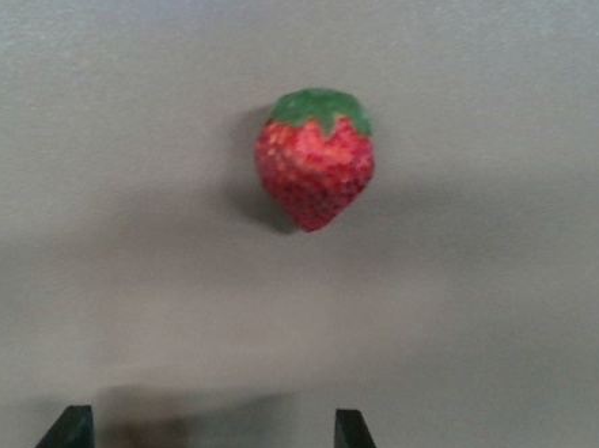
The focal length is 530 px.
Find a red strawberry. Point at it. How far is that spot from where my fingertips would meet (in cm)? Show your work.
Where the fingertips would meet: pixel (217, 429), depth ~ 16.4 cm
Red strawberry: pixel (313, 147), depth ~ 12.7 cm
Ahead = object depth - fingertip depth = 12.7 - 16.4 = -3.7 cm
Right of the fingertips ~ 2.6 cm
Down from the fingertips ~ -8.2 cm
Total distance = sqrt(ahead**2 + right**2 + down**2) = sqrt((-3.7)**2 + 2.6**2 + (-8.2)**2) = 9.4 cm
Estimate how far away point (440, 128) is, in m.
0.158
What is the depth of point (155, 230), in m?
0.157
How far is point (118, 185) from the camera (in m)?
0.153
